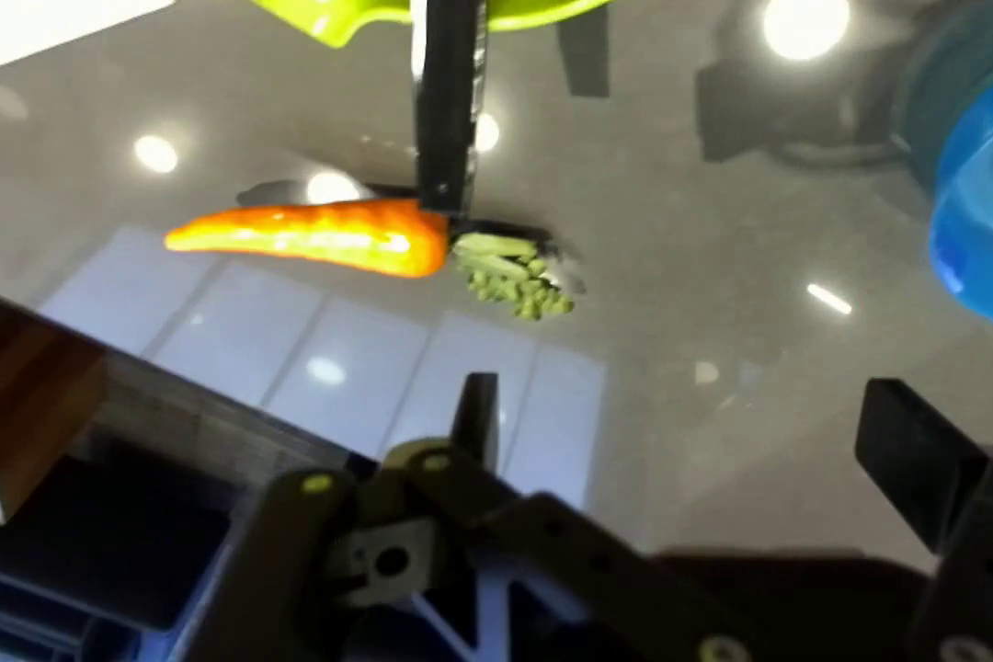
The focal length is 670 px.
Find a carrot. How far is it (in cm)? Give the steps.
Pixel: (309, 234)
Opposite edges: (165, 238), (448, 238)
Size in the image = 448 - 165 = 283 px
Physical size ~ 14.1 cm
Depth = focal length * physical size / size in the image = 670 * 14.1 / 283 = 33.4 cm
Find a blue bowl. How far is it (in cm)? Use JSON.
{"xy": [985, 276], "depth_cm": 29.0}
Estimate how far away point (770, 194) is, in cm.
32.2
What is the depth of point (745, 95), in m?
0.29
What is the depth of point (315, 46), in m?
0.31
